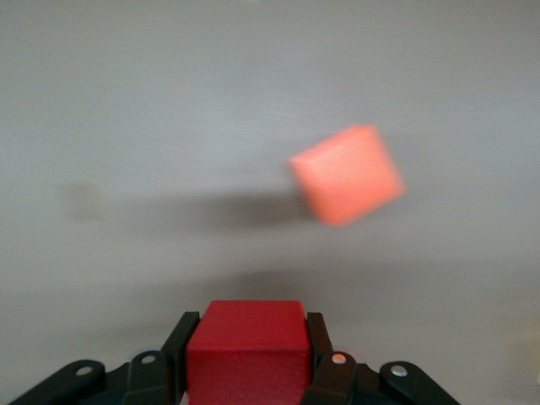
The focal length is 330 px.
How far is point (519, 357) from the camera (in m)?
0.281
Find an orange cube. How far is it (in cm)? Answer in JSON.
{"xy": [348, 175], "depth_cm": 21.8}
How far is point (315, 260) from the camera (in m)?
0.259
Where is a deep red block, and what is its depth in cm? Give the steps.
Pixel: (245, 350)
Edges: (186, 352), (310, 352)
Size in pixels = 310 - 186 = 124 px
Physical size ≈ 4.7 cm
Depth = focal length * physical size / size in pixels = 330 * 4.7 / 124 = 12.5 cm
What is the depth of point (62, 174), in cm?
23.9
